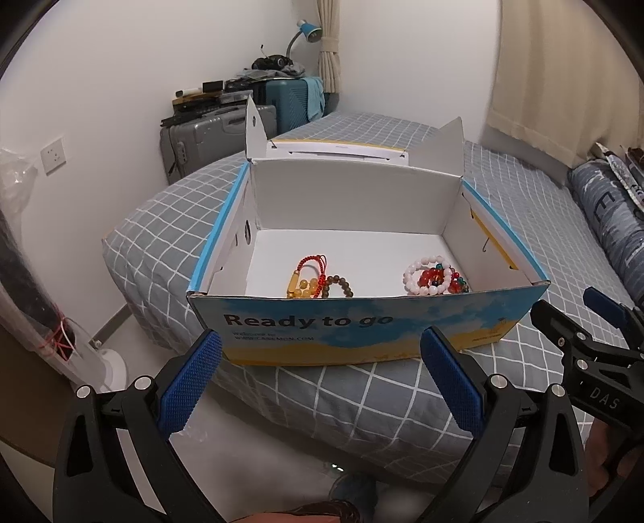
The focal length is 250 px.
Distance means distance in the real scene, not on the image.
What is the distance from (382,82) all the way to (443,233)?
3.752 feet

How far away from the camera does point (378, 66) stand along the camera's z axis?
3.269 ft

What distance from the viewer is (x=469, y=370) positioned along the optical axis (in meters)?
0.07

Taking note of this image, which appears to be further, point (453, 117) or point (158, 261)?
point (453, 117)

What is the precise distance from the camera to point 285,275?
0.32m

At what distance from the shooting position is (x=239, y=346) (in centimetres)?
20.1

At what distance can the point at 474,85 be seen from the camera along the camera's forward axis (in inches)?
32.39

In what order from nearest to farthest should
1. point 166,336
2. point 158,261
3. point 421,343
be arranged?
point 421,343, point 158,261, point 166,336

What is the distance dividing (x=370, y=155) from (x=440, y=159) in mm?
185

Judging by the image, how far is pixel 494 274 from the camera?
27.3 centimetres

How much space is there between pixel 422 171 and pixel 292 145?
1.054 feet

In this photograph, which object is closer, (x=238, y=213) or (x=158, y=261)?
(x=238, y=213)

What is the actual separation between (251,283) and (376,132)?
993mm

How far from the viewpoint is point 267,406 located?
308mm

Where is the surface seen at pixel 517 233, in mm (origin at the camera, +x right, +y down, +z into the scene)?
(505, -79, 480)

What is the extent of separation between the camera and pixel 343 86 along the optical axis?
3.801 feet

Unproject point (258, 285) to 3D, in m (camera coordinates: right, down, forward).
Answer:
(-0.079, 0.028, 0.309)

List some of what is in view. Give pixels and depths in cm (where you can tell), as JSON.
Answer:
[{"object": "open blue-and-yellow cardboard box", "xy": [362, 321], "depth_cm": 17.8}, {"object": "brown bead bracelet", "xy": [327, 291]}]
